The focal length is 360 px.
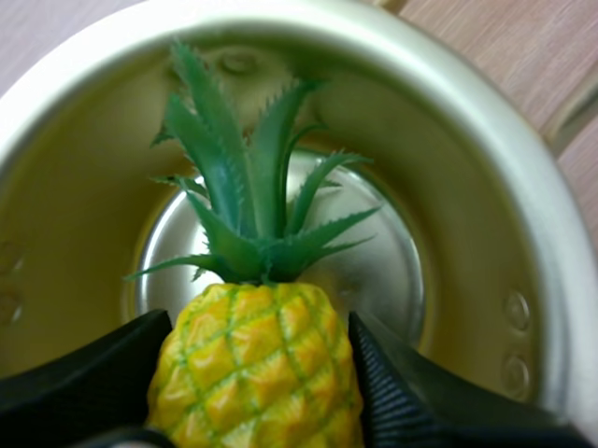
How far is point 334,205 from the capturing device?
0.153 m

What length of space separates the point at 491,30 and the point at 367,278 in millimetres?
115

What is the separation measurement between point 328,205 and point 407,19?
0.288ft

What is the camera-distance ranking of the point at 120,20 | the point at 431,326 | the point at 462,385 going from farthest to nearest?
the point at 431,326 > the point at 120,20 > the point at 462,385

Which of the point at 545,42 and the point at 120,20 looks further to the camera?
the point at 545,42

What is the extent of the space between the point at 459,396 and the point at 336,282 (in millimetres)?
89

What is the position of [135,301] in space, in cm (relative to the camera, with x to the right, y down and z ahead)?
(-7.5, 3.4, 16.2)

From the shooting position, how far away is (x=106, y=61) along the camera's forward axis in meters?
0.099

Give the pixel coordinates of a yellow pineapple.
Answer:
(254, 369)

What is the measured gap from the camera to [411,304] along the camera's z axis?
14.6 centimetres

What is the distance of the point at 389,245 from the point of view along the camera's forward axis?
0.148 m

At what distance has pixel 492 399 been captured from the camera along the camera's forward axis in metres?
0.063

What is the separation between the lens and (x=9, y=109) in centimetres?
10.1

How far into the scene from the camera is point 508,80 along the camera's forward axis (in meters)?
0.146

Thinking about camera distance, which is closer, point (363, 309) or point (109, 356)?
point (109, 356)

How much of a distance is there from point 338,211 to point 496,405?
10.0 centimetres

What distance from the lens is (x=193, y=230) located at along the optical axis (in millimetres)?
160

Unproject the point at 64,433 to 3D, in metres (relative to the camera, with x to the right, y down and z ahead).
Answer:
(-0.046, 0.040, 0.070)

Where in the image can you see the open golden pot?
(487, 279)
